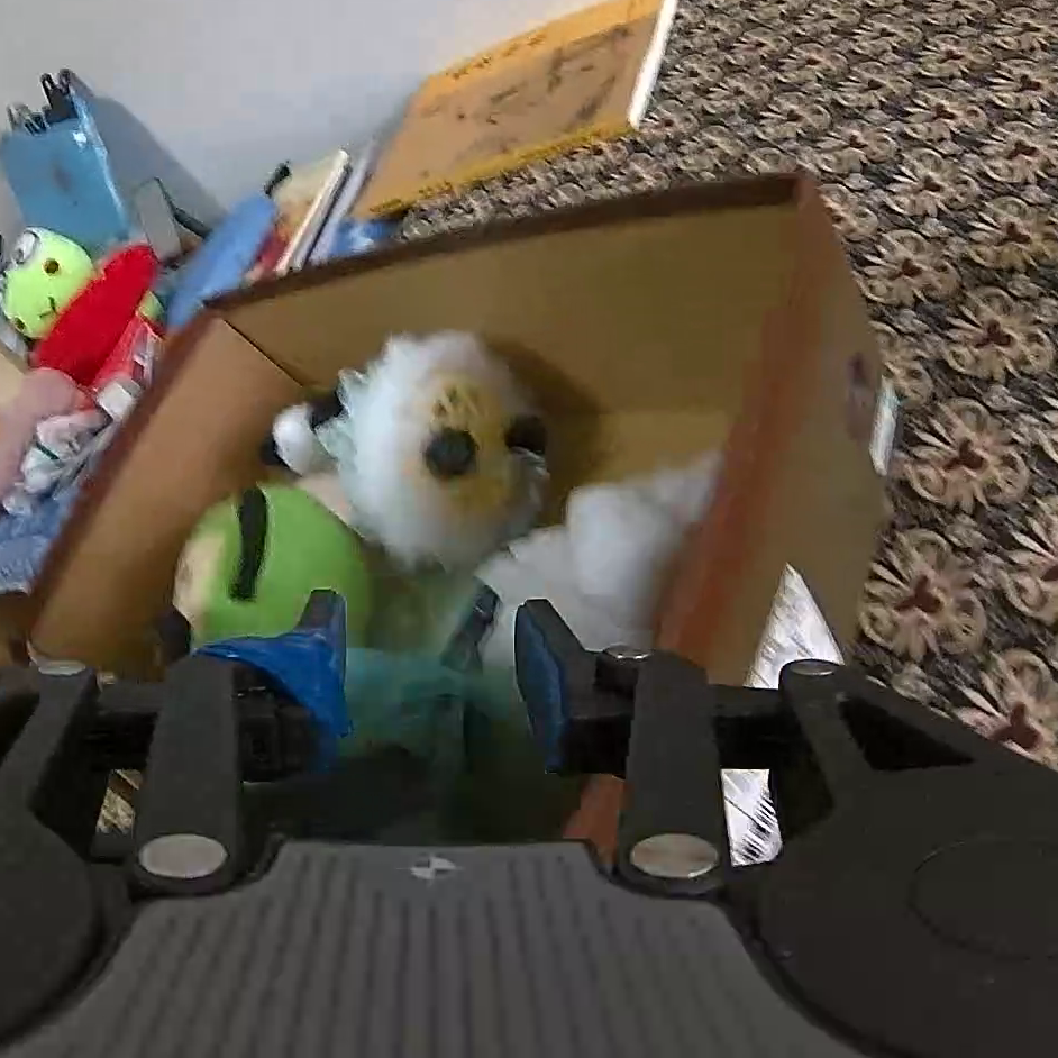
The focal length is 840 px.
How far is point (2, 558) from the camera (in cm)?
81.3
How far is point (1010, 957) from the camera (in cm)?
3.8
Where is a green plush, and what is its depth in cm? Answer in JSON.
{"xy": [265, 547], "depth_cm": 27.5}
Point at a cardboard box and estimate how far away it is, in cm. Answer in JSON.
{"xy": [676, 324], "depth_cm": 27.7}
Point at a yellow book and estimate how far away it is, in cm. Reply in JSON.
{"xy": [577, 80], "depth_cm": 53.3}
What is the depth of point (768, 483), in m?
0.172
